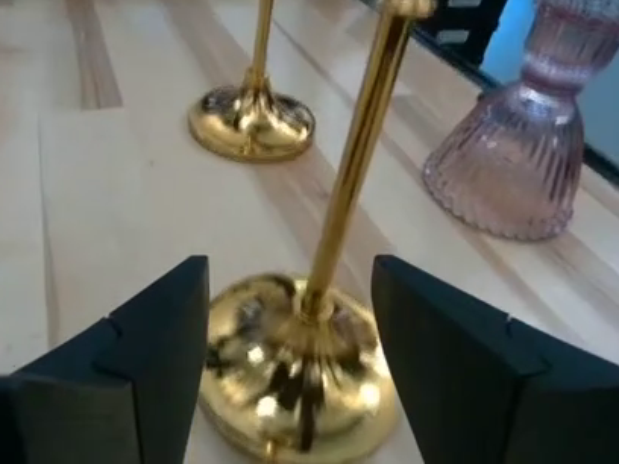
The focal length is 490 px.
> Between the claim that the gold candlestick at pixel (x=251, y=123) is further left than the gold stem at pixel (x=392, y=34) and the claim that the gold stem at pixel (x=392, y=34) is further left than the gold candlestick at pixel (x=251, y=123), which is correct, the second claim or the first claim?
a. the second claim b. the first claim
b.
> In image pixel coordinates, with x growing rightward, does the gold stem at pixel (x=392, y=34) have a smaller x value than the gold candlestick at pixel (x=251, y=123)?
a. no b. yes
a.
